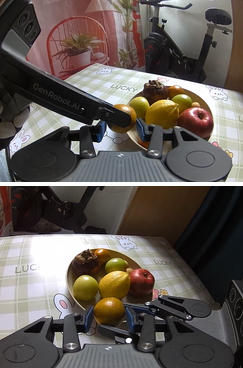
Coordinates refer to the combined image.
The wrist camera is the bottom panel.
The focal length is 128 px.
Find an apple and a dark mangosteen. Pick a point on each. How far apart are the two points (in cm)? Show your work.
Apple: at (142, 282), depth ≈ 24.7 cm
Dark mangosteen: at (86, 263), depth ≈ 24.0 cm
Gap in the image plane ≈ 11.4 cm
Depth gap = 24.7 - 24.0 = 0.7 cm
Distance = √(gap in the image plane² + depth gap²) = √(11.4² + 0.7²) = 11.4 cm
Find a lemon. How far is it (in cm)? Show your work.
Location: (114, 285)
Edge pixels: (98, 283), (130, 286)
Span in pixels = √((130 - 98)² + (286 - 283)²) = 32 px
True span ≈ 5.8 cm
Depth = focal length × true span / span in pixels = 128 × 5.8 / 32 = 23.2 cm
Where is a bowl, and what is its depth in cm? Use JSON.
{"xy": [70, 286], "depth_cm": 23.6}
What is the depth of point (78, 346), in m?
0.062
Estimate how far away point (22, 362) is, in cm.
4.0
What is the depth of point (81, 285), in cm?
21.9
